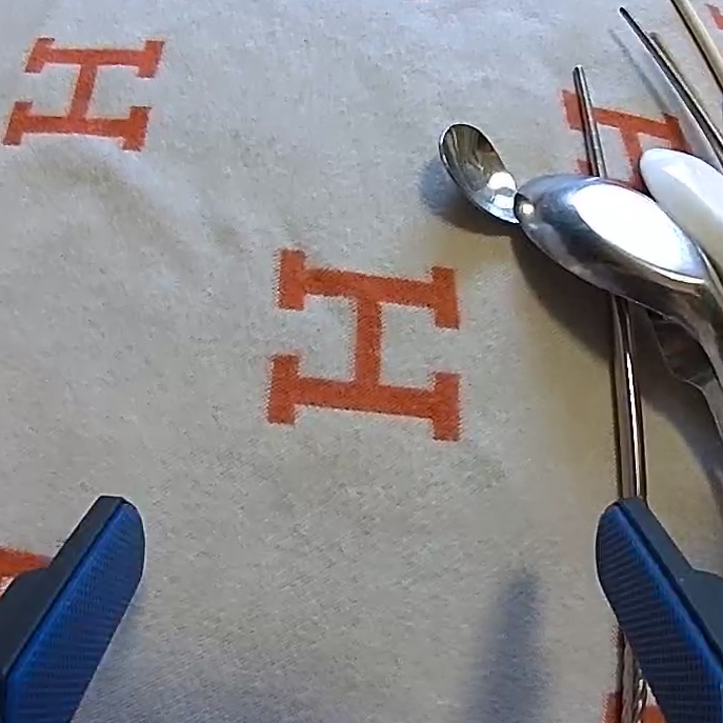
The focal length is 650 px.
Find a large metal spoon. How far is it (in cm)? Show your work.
Location: (474, 164)
Edge pixels: (449, 128), (513, 223)
Span in the image = √((513 − 449)² + (223 − 128)²) = 115 px
Actual span ≈ 3.1 cm
Depth = focal length × actual span / span in the image = 650 × 3.1 / 115 = 17.5 cm
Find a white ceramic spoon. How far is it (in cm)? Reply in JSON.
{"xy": [690, 188], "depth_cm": 17.1}
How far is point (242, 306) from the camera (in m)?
0.16
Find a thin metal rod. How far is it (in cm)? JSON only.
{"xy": [626, 402], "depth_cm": 15.9}
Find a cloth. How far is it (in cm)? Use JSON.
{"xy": [112, 207], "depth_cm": 16.3}
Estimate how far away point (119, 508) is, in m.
0.11
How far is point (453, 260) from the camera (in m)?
0.17
